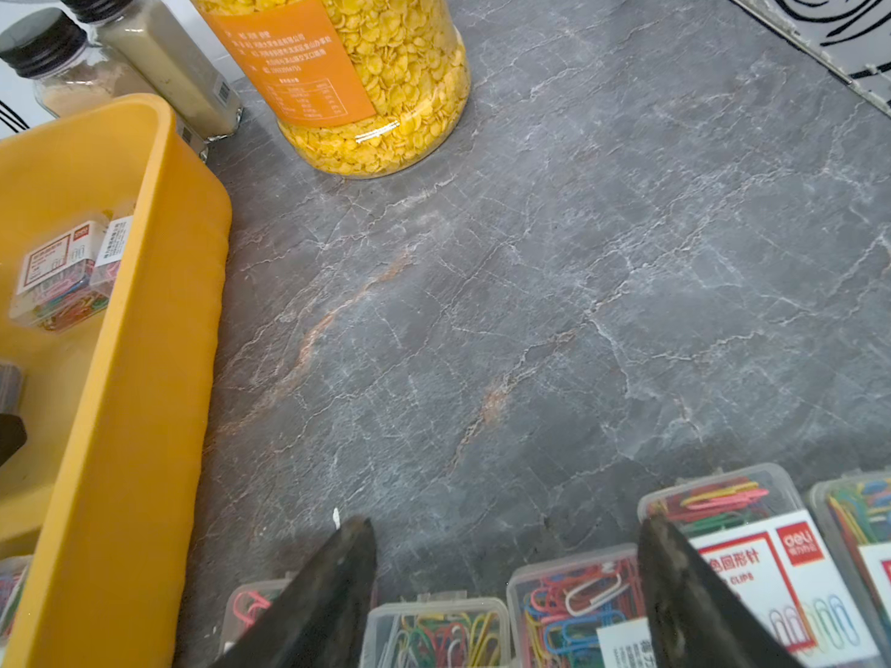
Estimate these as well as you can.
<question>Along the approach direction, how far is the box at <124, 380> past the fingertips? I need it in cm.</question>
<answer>7.2 centimeters along the approach axis.</answer>
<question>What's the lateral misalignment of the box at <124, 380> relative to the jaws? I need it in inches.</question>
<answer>For the box at <124, 380>: 6.2 inches left.</answer>
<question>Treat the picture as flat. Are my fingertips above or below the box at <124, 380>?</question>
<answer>The fingertips appear below the box at <124, 380> in the picture.</answer>
